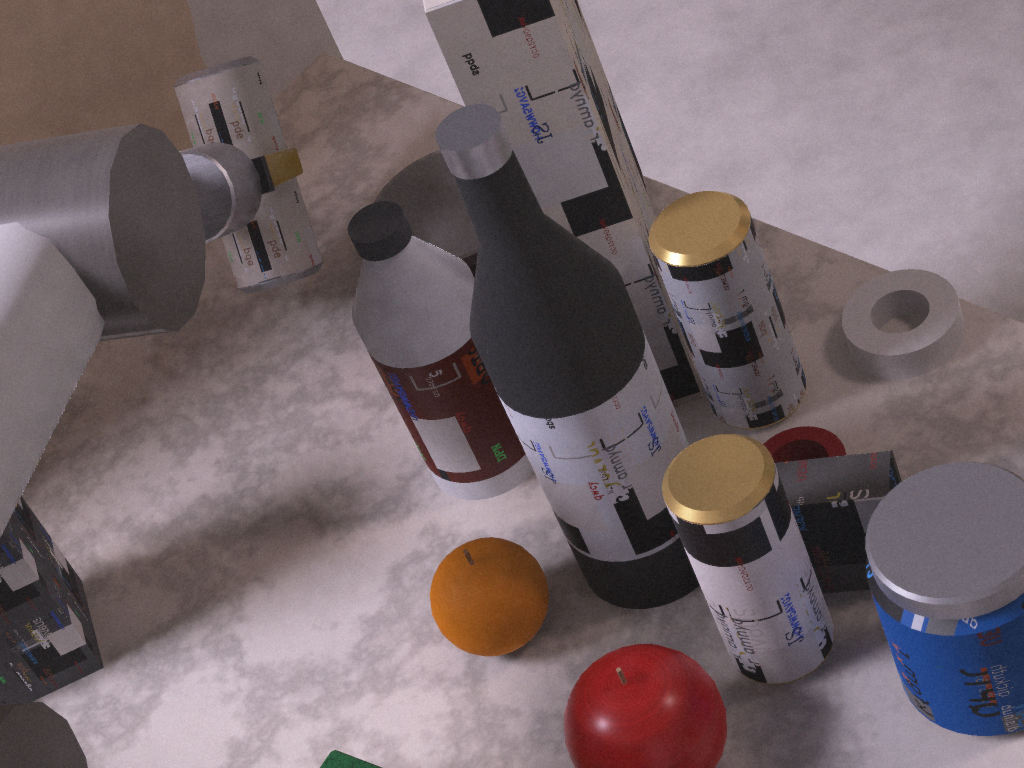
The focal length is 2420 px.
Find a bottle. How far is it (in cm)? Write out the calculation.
Location: (570, 373)
Edge pixels: (495, 388), (638, 321)
Size in the image = √((638 - 495)² + (388 - 321)²) = 158 px
True size ≈ 7.4 cm
Distance = focal length × true size / size in the image = 2420 × 7.4 / 158 = 113.3 cm
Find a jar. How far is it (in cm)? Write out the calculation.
Location: (954, 593)
Edge pixels: (944, 464), (944, 727)
Size in the image = 727 - 464 = 263 px
True size ≈ 12.4 cm
Distance = focal length × true size / size in the image = 2420 × 12.4 / 263 = 114.1 cm
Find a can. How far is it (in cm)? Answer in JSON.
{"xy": [255, 130], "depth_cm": 141.6}
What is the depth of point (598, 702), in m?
1.116
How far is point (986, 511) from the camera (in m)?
1.074
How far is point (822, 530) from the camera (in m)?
1.168
